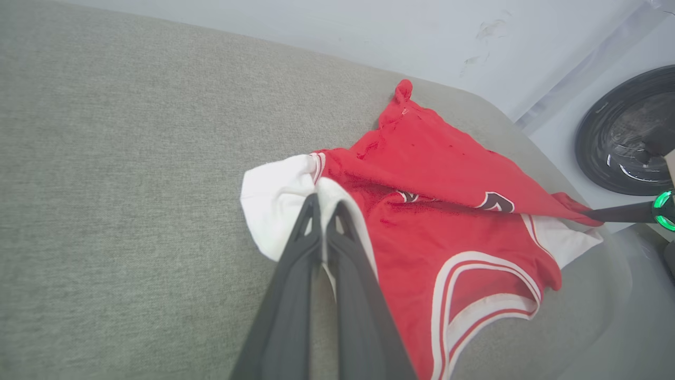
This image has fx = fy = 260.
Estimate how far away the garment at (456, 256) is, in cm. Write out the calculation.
Actual span ≈ 26.2 cm
Endpoints: (324, 150), (531, 316)
Span in pixels = √((531 - 324)² + (316 - 150)²) = 265 px
Distance from the camera = focal length · actual span / span in pixels = 260 · 26.2 / 265 = 25.7 cm
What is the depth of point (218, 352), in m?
0.138
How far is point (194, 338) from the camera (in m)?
0.137
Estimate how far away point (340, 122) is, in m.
0.297
